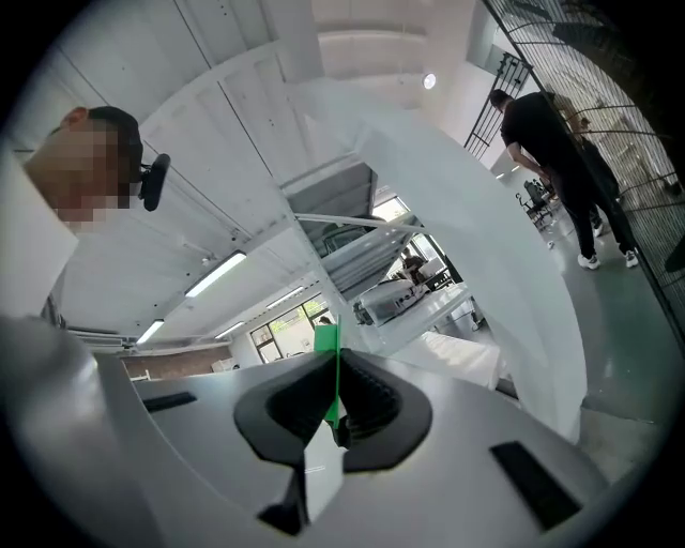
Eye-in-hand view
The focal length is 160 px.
Does point [307, 337] fall at a range of less than 5.9 feet from the camera? Return a boolean.
false
Which one's further back, point [383, 147] or point [303, 194]?
point [303, 194]
Determine whether point [367, 278] is positioned at a distance of less than 4 feet from the camera. Return a boolean.
false
For this photo, is point [301, 255] or point [283, 285] closer to the camera?
point [301, 255]
Tell me how far into the scene point [246, 347] sits, measured from the camera. Report lengths in feet. Digits only.
14.9
